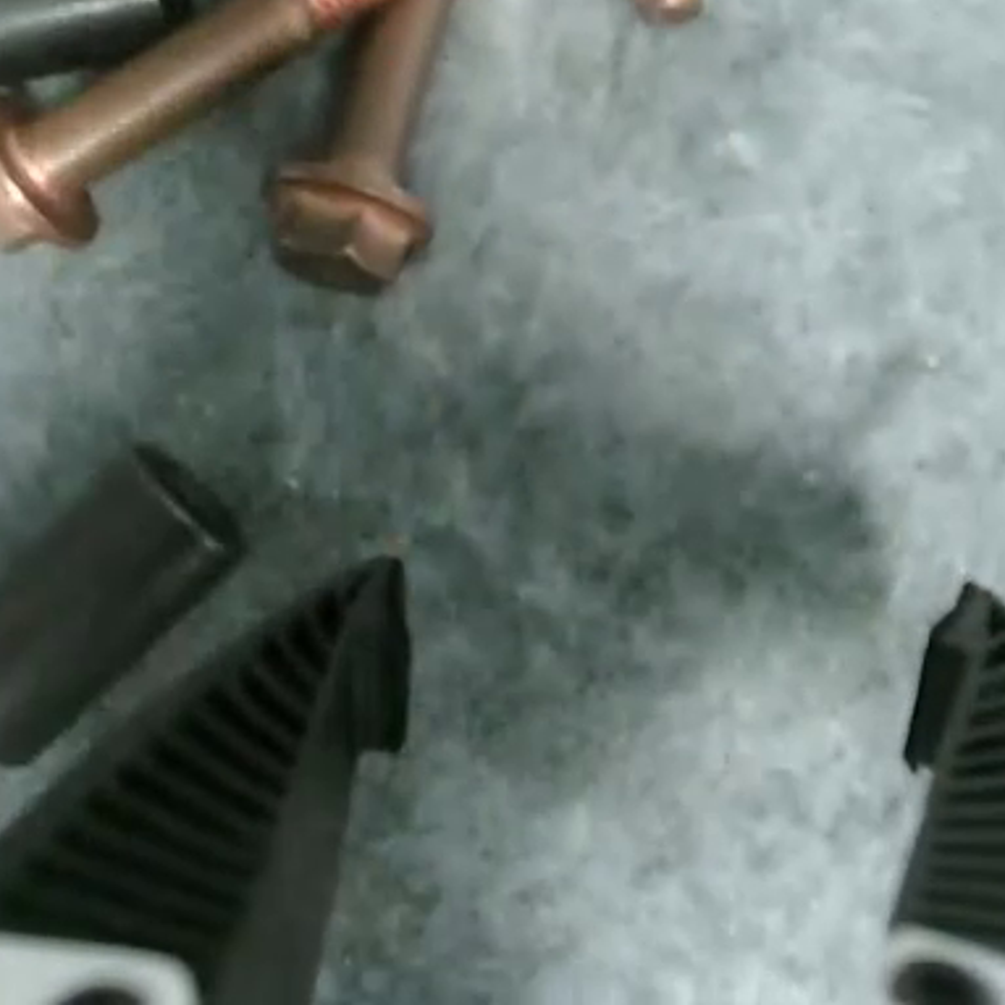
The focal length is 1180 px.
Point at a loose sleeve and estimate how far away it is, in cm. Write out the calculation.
Position in the image: (59, 607)
Edge pixels: (21, 554), (133, 668)
Size in pixels = sqrt((133 - 21)^2 + (668 - 554)^2) = 160 px
True size ≈ 1.7 cm
Depth = focal length * true size / size in pixels = 1180 * 1.7 / 160 = 12.5 cm
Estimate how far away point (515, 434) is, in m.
0.14
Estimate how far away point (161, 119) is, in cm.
13.5
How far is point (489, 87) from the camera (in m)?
0.14
